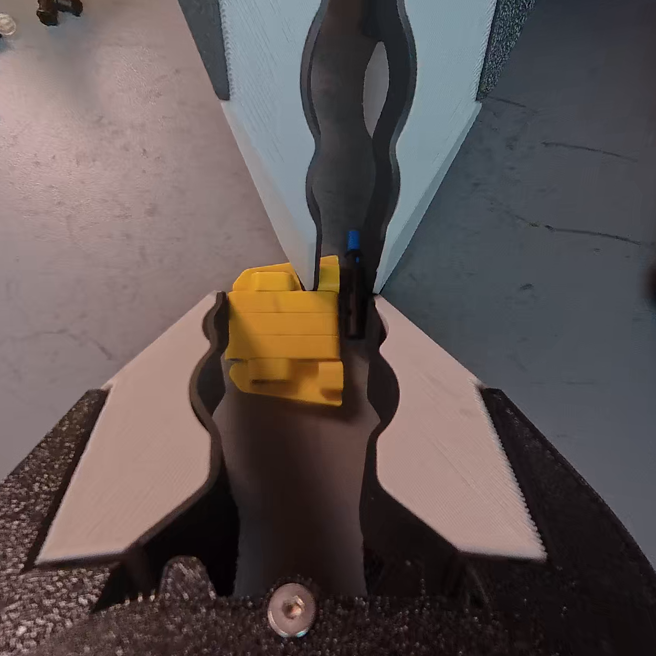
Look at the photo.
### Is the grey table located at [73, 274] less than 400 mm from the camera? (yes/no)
yes

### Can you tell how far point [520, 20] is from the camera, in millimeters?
Maybe 110 mm.

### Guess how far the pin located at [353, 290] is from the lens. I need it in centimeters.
That's 14.9 cm.

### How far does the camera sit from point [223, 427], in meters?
About 0.142 m.

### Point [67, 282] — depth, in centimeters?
About 14.9 cm from the camera.

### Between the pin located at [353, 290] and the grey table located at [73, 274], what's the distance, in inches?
They're about 4.0 in apart.

